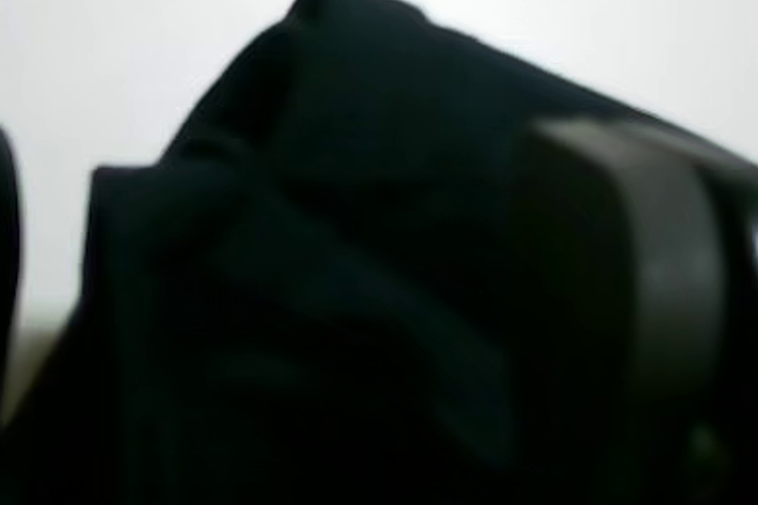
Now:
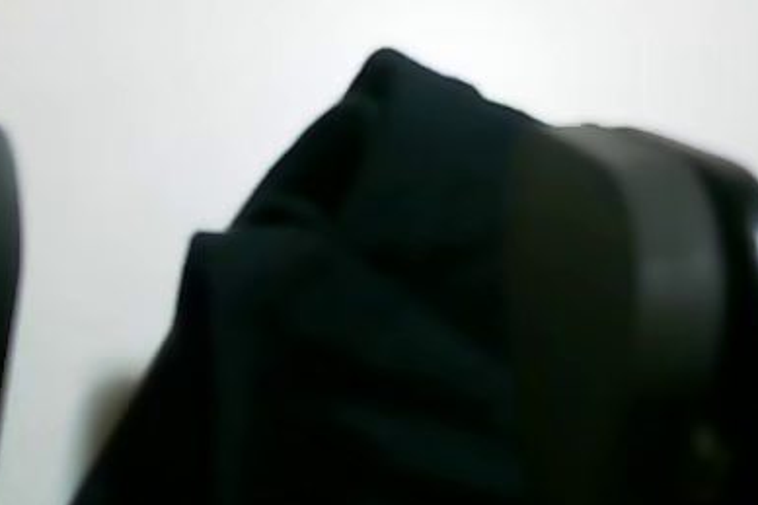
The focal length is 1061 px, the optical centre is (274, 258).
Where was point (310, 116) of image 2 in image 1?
[242, 45]
